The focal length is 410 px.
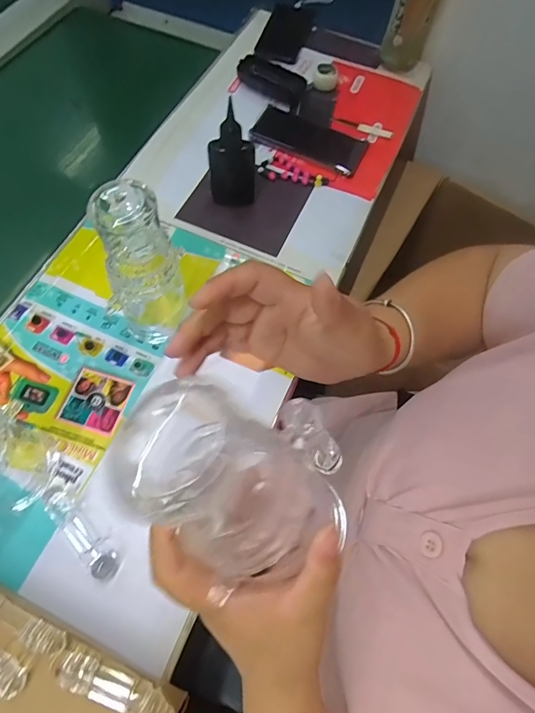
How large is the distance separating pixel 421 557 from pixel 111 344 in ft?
1.210

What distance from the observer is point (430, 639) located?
0.225 metres

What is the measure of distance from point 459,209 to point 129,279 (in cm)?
70.3

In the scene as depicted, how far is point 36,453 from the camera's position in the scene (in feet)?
1.329

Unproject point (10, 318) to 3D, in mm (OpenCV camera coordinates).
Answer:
(-294, -44, 468)

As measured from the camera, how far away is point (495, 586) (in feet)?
0.724

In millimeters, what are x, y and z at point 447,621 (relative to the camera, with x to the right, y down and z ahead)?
(99, 145, 223)

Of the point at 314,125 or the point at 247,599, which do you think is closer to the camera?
the point at 247,599

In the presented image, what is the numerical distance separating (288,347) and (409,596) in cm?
17.0

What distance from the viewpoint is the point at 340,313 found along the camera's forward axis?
8.71 inches

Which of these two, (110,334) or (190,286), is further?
(190,286)

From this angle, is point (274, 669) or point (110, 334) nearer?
point (274, 669)

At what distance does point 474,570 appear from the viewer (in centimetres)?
23.2

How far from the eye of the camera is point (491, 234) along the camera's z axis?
83.4cm

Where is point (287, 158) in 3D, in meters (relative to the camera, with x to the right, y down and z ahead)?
(0.029, -0.285, 0.589)

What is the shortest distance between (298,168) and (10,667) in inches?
24.70

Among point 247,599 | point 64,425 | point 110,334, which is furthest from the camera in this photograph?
point 110,334

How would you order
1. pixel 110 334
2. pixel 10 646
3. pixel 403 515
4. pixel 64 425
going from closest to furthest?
pixel 403 515, pixel 10 646, pixel 64 425, pixel 110 334

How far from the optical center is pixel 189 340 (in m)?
0.238

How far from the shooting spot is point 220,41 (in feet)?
2.616

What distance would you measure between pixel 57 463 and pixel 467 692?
0.373 m

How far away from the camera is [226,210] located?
0.557 metres

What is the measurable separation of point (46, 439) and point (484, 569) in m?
0.392
